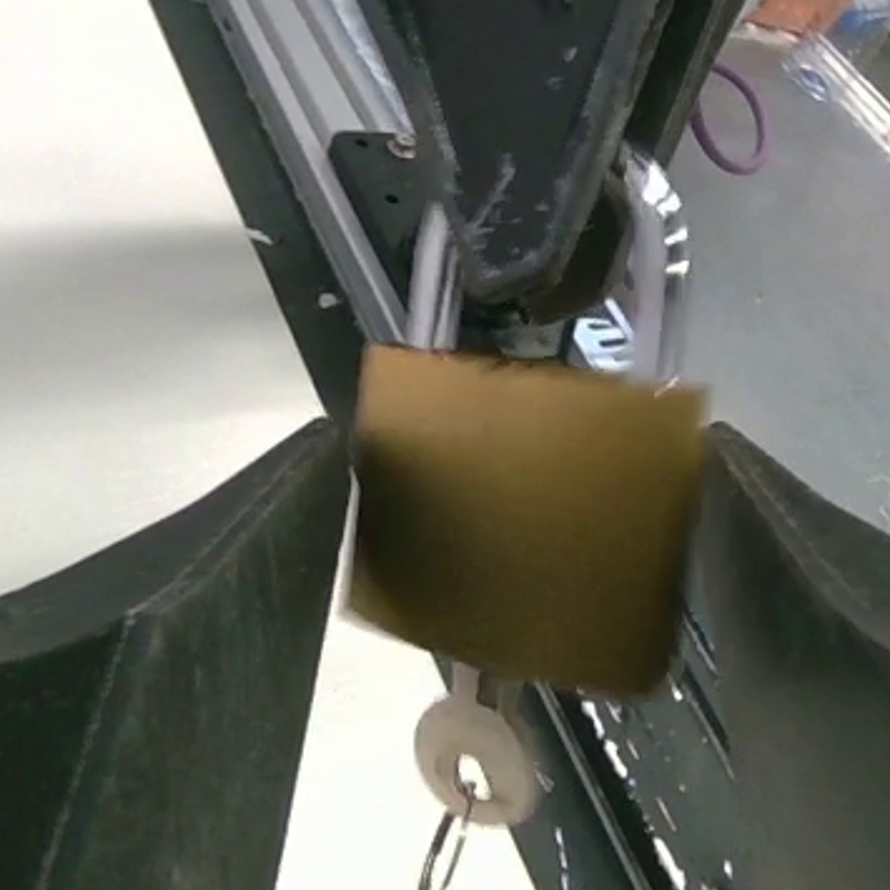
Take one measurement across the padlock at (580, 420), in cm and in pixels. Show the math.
Real size ≈ 4.6 cm
Edges: (360, 408), (703, 427)
Apparent size = sqrt((703 - 360)^2 + (427 - 408)^2) = 344 px
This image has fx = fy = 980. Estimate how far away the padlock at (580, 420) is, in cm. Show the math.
Depth = focal length * real size / apparent size = 980 * 4.6 / 344 = 13.1 cm
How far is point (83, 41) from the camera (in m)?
0.456
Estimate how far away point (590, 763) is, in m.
0.324
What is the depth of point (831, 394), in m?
0.516
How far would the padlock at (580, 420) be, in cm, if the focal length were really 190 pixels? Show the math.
Depth = focal length * real size / apparent size = 190 * 4.6 / 344 = 2.5 cm
